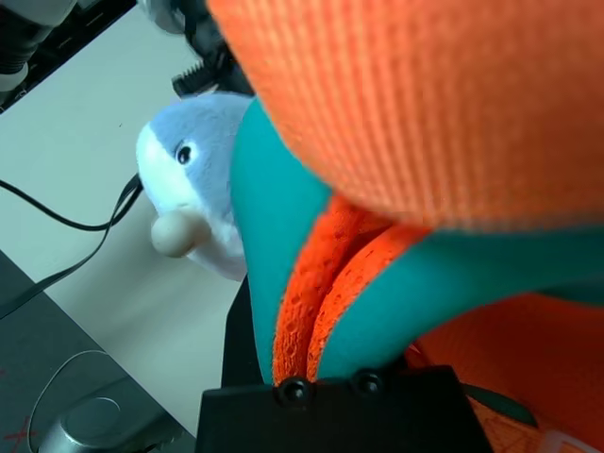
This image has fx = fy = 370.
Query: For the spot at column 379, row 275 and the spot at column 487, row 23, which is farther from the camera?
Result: The spot at column 379, row 275
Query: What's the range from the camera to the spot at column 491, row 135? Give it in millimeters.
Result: 41 mm
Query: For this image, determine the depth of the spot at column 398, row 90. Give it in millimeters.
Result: 41 mm
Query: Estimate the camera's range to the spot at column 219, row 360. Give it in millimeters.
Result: 317 mm
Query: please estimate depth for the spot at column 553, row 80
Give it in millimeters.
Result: 38 mm
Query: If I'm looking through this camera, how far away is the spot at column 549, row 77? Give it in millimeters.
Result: 38 mm
